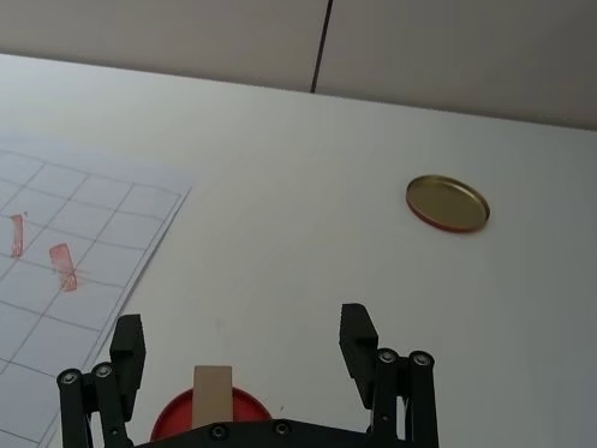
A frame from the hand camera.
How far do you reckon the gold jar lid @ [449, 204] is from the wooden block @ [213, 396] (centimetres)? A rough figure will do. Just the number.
25

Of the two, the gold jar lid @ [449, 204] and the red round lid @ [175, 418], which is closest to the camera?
red round lid

